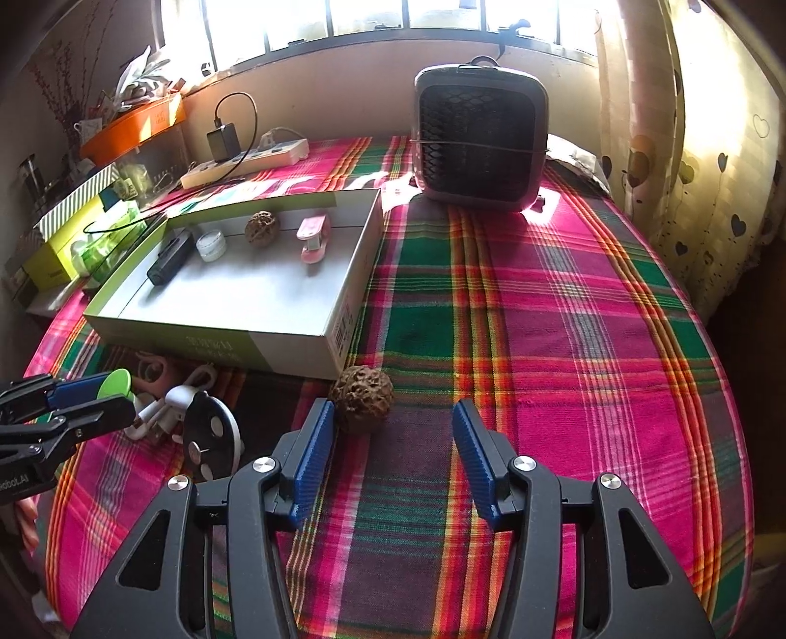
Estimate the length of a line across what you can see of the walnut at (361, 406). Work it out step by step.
True size ≈ 2.9 cm
Endpoints: (361, 365), (361, 433)
Size in the image = 433 − 365 = 68 px
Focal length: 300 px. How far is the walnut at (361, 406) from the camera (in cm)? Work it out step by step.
Distance = focal length × true size ÷ size in the image = 300 × 2.9 ÷ 68 = 12.8 cm
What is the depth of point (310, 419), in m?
0.101
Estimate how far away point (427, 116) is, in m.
0.200
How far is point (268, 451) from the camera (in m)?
0.126
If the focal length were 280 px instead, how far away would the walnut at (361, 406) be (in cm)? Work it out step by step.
Distance = focal length × true size ÷ size in the image = 280 × 2.9 ÷ 68 = 11.9 cm
